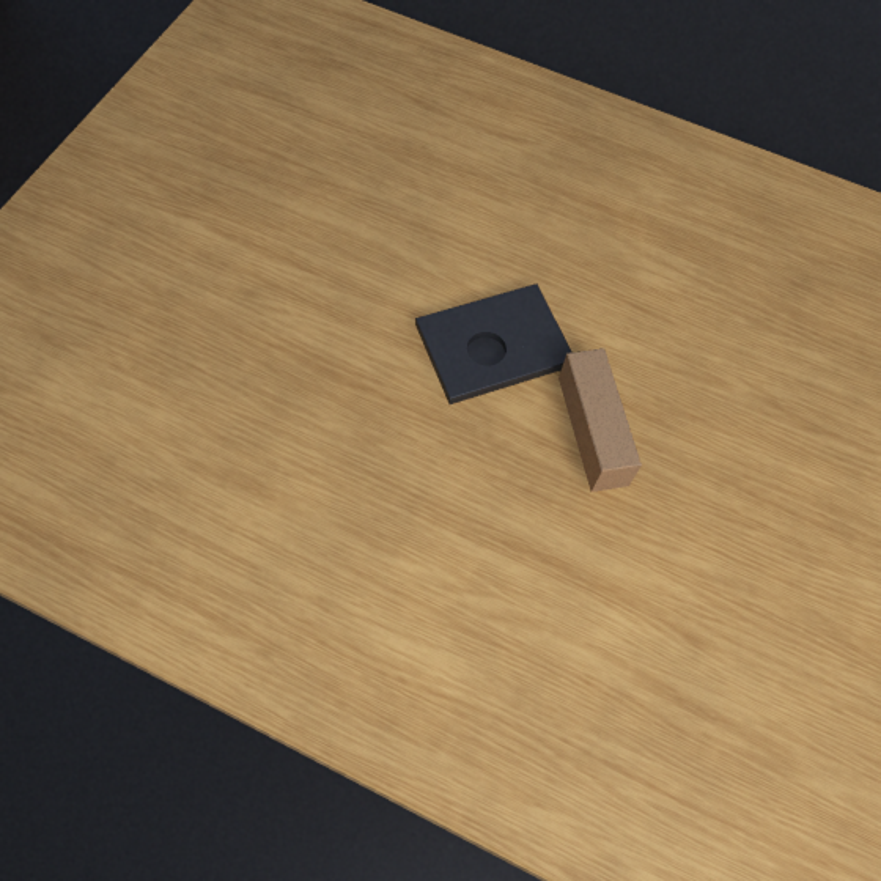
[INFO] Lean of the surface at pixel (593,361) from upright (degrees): 90
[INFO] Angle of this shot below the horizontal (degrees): 64
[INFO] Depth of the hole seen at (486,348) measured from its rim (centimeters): 0.7
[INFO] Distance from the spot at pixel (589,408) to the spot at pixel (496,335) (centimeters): 8.6
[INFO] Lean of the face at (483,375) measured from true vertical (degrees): 90
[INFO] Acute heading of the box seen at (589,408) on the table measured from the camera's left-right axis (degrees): 79
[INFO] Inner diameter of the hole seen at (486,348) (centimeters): 2.5
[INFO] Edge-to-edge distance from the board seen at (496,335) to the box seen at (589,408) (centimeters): 0.5
